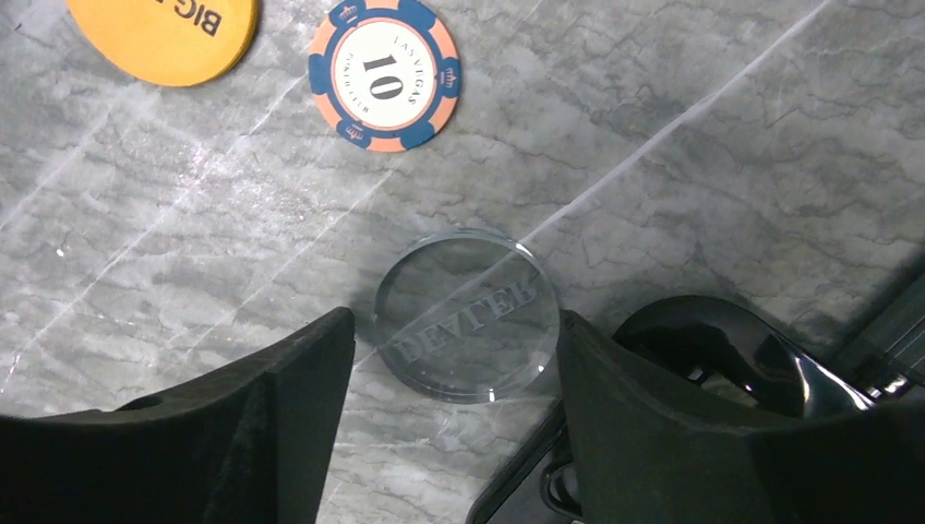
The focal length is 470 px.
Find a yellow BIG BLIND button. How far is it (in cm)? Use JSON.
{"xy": [175, 40], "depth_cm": 12.1}
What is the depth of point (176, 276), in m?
0.149
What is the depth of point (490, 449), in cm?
17.2
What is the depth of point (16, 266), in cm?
14.9
